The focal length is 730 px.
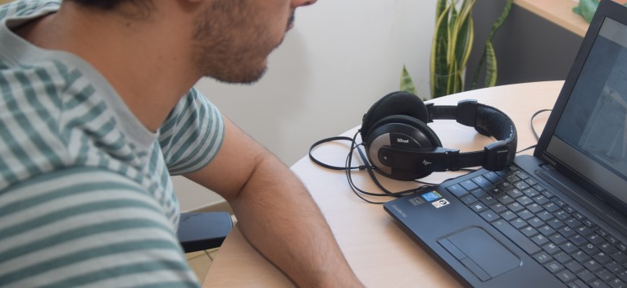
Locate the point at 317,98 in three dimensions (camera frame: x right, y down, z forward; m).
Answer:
(0.01, -0.14, 2.31)

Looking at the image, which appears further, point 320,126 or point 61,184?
point 320,126

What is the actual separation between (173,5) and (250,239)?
15.4 inches

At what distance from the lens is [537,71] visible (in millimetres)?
2099

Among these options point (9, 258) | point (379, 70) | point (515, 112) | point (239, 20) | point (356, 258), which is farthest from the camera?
point (379, 70)

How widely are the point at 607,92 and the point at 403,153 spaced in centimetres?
30

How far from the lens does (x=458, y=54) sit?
2.12 metres

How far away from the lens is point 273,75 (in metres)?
2.19

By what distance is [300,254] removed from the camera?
0.95 m

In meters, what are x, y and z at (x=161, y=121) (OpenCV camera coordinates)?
(-0.17, -0.02, 0.85)

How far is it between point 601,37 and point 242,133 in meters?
0.56

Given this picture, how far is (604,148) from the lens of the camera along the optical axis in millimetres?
1004

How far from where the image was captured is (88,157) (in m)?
0.66

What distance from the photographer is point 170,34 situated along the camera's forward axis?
78 centimetres

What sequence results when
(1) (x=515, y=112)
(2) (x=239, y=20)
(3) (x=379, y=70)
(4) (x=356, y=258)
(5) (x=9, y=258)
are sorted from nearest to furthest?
(5) (x=9, y=258), (2) (x=239, y=20), (4) (x=356, y=258), (1) (x=515, y=112), (3) (x=379, y=70)

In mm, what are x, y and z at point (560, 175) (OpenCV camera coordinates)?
(369, 46, 1071)

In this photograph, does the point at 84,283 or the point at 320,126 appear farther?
the point at 320,126

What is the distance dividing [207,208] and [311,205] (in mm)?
1352

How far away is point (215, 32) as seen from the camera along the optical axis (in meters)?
0.80

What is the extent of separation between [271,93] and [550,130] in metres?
1.24

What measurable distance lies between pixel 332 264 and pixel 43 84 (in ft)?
1.34

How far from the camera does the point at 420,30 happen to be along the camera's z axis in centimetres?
235
